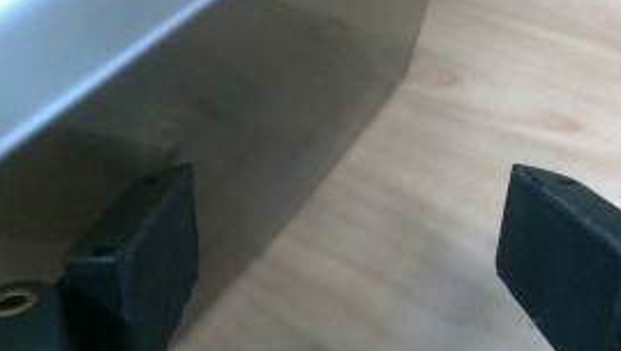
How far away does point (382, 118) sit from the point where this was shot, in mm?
The camera is 202 millimeters from point (382, 118).

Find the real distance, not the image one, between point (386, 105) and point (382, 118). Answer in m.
Approximately 0.008 meters.

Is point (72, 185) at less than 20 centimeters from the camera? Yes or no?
Yes

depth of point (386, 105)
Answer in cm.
Point (386, 105) sits about 20.6 centimeters away.

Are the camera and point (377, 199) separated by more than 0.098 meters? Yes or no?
Yes

